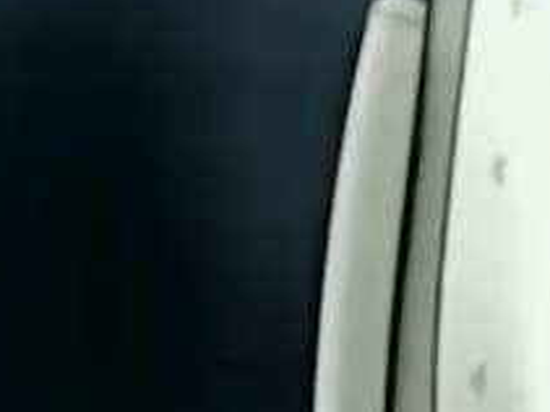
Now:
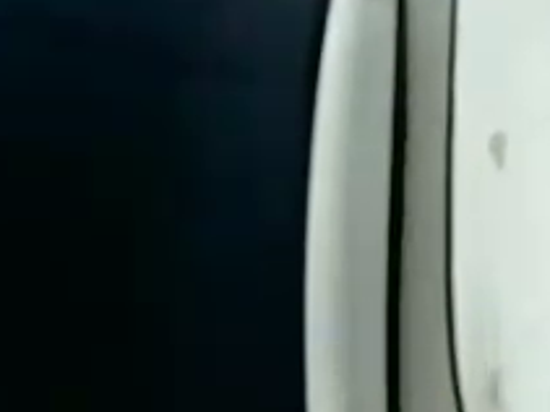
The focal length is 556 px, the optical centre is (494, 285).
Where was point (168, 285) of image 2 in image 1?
[218, 282]
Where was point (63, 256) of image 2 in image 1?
[126, 259]
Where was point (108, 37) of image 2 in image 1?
[156, 62]
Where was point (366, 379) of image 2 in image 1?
[390, 361]
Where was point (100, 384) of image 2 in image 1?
[160, 369]
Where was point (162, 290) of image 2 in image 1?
[214, 287]
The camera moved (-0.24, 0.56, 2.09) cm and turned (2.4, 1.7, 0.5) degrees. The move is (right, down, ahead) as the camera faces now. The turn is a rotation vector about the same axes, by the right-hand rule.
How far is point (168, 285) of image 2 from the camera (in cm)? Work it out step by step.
In image 1: (218, 282)
Lens distortion: too large to triangulate
Depth by eye: about 11.2 cm
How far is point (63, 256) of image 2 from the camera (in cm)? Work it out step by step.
In image 1: (126, 259)
Lens distortion: too large to triangulate
Depth by eye: about 9.5 cm
